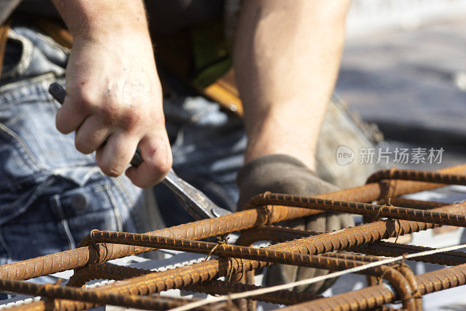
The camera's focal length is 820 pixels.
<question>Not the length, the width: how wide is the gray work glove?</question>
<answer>about 108 millimetres</answer>
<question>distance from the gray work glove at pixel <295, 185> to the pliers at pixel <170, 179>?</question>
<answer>about 139 millimetres</answer>
